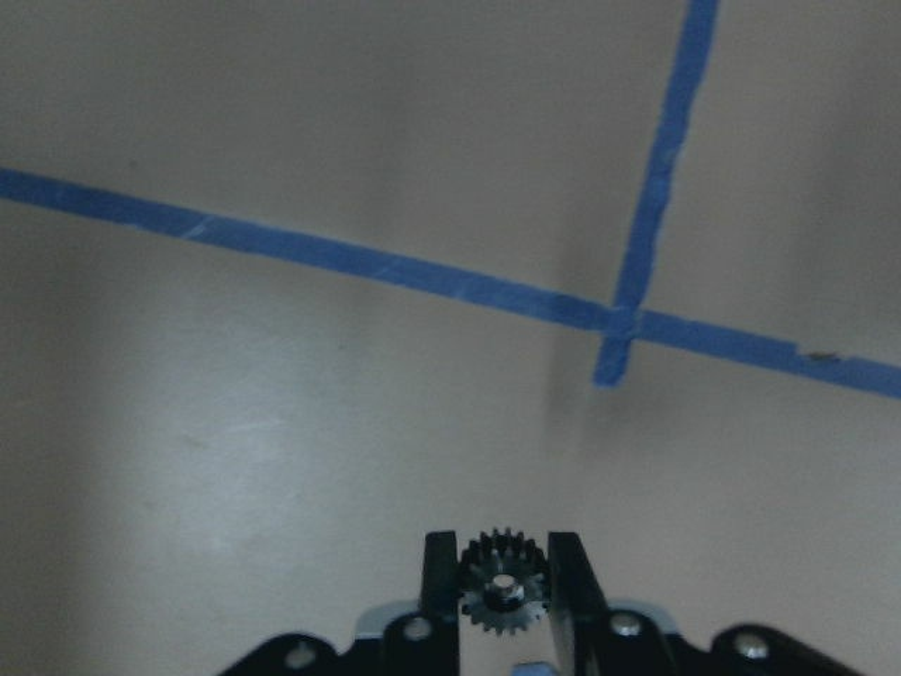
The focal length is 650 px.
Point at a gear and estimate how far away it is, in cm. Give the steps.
Pixel: (501, 564)
Opposite edges: (503, 531), (503, 630)
Apparent size = 630 - 531 = 99 px
Physical size ~ 2.2 cm
Depth = focal length * physical size / apparent size = 650 * 2.2 / 99 = 14.4 cm
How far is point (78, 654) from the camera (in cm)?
23.8
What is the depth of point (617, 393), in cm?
20.8
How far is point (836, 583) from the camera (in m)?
0.211
